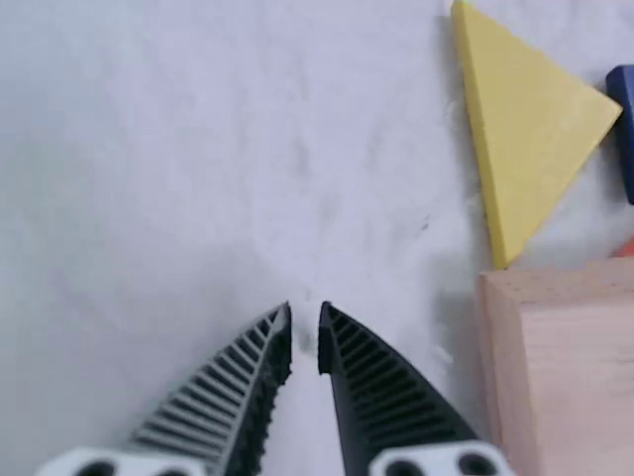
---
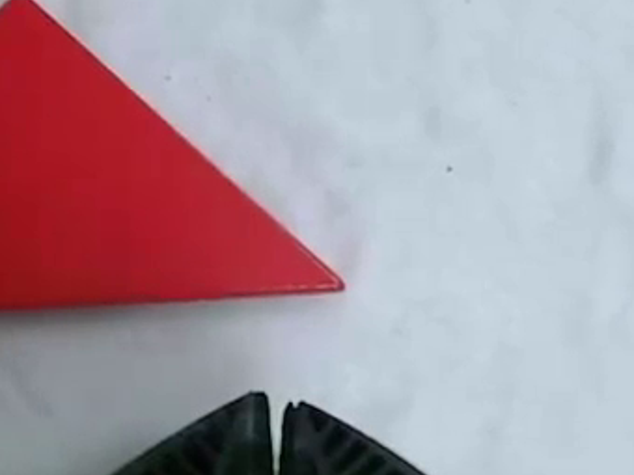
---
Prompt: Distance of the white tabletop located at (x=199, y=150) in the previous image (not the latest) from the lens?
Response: 5.8 inches

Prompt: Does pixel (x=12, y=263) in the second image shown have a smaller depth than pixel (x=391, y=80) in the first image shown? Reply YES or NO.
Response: YES

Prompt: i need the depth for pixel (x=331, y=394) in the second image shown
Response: 5.5 inches

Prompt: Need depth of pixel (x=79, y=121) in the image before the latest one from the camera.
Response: 5.9 inches

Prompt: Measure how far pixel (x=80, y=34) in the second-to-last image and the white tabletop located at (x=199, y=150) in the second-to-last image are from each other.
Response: 2.3 inches

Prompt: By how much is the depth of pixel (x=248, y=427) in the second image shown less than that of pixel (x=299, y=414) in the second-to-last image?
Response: 0.9 inches

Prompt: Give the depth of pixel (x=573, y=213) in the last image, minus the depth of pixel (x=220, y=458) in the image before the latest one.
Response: 2.8 inches

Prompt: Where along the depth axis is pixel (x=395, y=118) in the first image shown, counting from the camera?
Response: 5.7 inches

